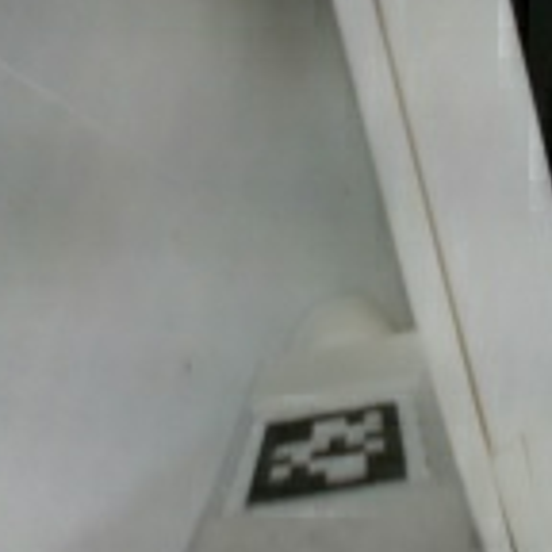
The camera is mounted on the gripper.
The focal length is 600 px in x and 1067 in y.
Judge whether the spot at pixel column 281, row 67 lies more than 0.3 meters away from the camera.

Nope

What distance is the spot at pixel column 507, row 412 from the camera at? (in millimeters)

About 110 millimeters

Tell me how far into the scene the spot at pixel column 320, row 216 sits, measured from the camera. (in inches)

About 5.4 inches

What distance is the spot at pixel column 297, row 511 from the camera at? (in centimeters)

About 6.7 centimeters

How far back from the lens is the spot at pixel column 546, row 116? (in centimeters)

About 13.2 centimeters

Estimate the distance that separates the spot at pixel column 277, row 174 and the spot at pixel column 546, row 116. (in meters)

About 0.060 meters

